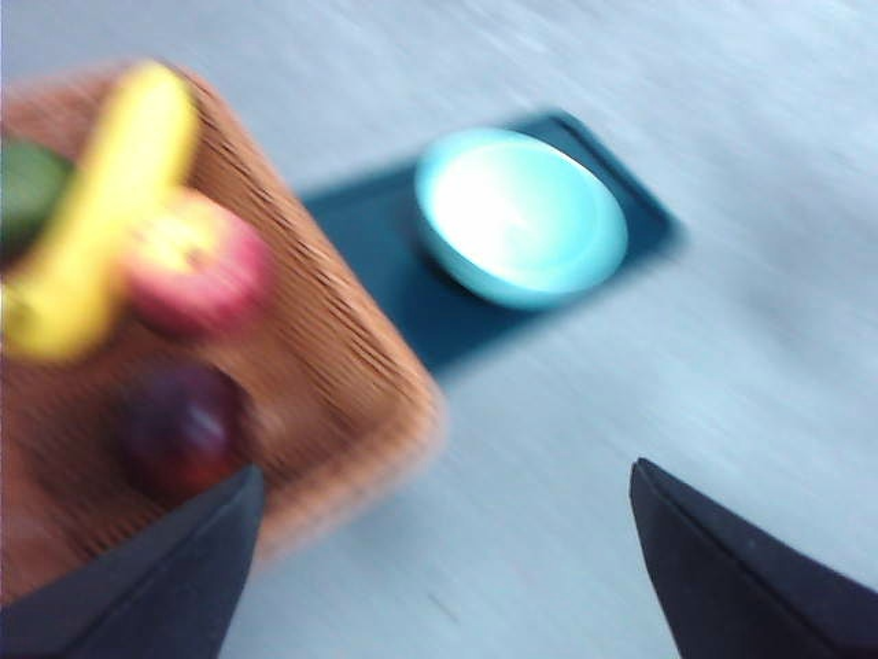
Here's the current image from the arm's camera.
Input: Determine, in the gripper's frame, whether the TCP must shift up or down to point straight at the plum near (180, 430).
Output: In gripper coordinates, pointing straight at the plum near (180, 430) requires the gripper to move down.
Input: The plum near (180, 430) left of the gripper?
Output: yep
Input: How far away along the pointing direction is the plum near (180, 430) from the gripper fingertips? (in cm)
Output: Along where the gripper points, the separation between its tips and the plum near (180, 430) is 12.4 centimeters.
